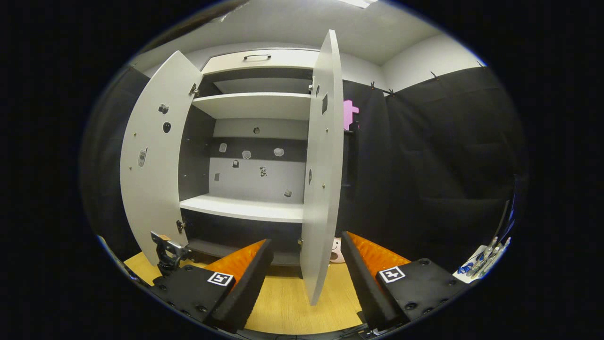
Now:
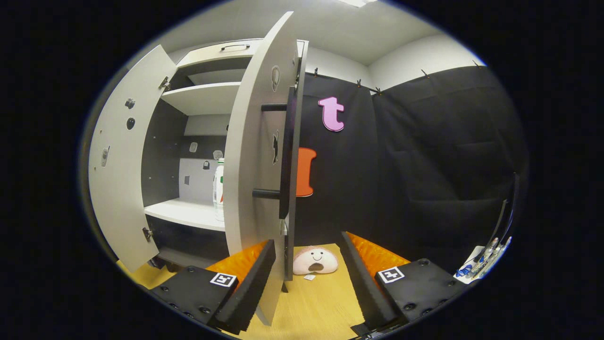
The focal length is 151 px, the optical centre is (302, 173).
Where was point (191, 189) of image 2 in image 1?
[221, 185]
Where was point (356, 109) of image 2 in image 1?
[370, 111]
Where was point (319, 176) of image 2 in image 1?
hidden
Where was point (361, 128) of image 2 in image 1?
[376, 129]
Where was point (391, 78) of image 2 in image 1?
[403, 79]
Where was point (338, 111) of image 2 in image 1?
[353, 113]
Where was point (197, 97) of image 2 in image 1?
[226, 103]
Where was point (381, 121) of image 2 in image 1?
[395, 122]
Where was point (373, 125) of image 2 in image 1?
[386, 126]
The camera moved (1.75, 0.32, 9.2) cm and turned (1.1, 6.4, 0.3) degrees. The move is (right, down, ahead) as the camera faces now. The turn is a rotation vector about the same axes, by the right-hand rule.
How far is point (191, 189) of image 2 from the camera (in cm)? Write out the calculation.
In image 1: (221, 185)
Lens distortion: too large to triangulate
Depth ≈ 59.4 cm
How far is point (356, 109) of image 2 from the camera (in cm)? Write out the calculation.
In image 1: (370, 111)
Lens distortion: too large to triangulate
Depth ≈ 101.1 cm
